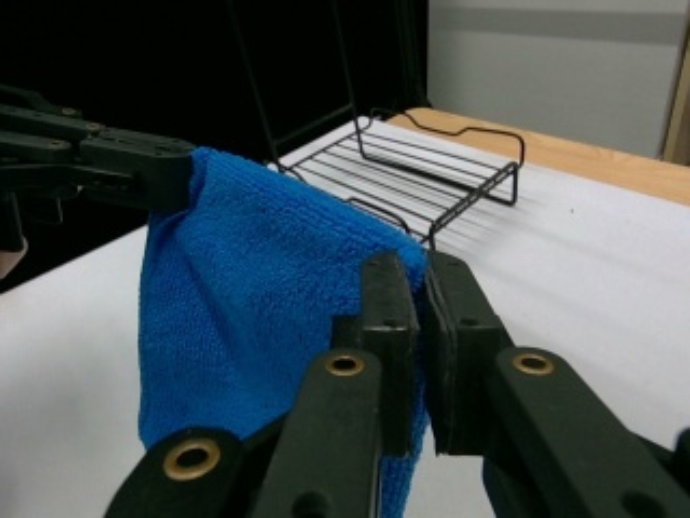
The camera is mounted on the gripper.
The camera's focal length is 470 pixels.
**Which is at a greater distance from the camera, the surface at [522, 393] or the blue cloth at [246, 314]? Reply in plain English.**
The blue cloth at [246, 314] is further.

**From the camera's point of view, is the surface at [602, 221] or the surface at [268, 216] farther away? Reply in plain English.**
The surface at [602, 221] is farther.

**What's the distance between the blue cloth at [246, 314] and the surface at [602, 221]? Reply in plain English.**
~30.8 cm

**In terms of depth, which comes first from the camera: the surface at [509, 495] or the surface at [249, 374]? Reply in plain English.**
The surface at [509, 495] is the nearer one.

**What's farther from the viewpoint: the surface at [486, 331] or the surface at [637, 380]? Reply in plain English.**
The surface at [637, 380] is the farther one.

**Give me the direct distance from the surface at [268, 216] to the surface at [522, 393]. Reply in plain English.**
approx 12.1 cm

